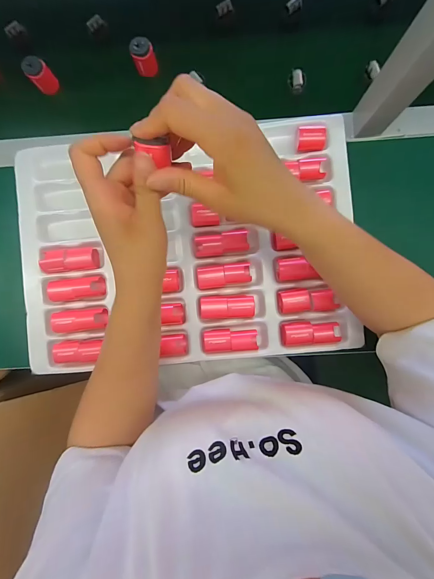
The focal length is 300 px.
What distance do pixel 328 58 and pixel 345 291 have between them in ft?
1.388

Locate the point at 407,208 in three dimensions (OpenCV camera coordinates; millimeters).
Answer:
(387, -165, 604)

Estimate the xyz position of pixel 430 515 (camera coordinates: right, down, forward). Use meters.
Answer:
(0.133, 0.142, 0.186)

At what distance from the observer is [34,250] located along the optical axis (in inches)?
16.55

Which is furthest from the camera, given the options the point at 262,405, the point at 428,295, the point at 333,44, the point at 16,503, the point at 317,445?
the point at 333,44

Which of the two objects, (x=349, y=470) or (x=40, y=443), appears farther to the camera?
(x=40, y=443)

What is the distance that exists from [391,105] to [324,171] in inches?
3.91

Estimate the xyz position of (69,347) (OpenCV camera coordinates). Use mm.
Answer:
(-200, 79, 402)

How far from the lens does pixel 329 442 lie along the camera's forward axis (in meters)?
0.236

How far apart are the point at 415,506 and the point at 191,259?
0.331 metres

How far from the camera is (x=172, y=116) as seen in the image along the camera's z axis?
20.5 cm

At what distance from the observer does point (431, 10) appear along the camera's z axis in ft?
0.848

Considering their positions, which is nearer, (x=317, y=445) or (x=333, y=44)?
(x=317, y=445)

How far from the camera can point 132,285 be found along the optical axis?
0.262 m

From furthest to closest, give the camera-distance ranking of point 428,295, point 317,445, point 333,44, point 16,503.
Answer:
point 333,44 > point 16,503 > point 428,295 > point 317,445

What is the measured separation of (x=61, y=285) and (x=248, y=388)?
0.288m

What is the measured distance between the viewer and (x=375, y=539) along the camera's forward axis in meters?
0.183

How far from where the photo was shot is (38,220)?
420 millimetres

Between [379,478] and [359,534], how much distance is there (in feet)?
0.133

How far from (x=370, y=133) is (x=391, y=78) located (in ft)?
0.296

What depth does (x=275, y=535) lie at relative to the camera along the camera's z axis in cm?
19.2

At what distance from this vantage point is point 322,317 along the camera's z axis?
400mm

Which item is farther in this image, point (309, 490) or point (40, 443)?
point (40, 443)
